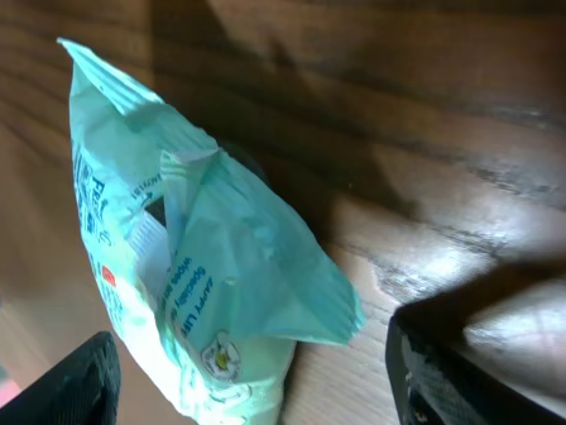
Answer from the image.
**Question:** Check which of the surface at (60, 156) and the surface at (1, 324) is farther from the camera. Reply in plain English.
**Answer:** The surface at (1, 324), by depth.

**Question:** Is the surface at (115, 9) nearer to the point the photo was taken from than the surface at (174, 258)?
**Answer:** no

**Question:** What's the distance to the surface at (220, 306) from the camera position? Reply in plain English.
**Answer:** Close to 0.071m.

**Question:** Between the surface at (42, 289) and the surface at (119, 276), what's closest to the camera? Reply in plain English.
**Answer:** Going with the surface at (119, 276).

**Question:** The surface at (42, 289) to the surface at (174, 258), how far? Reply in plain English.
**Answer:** Roughly 0.250m.

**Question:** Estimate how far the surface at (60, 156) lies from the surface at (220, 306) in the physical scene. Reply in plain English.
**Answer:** It comes to 0.134m.

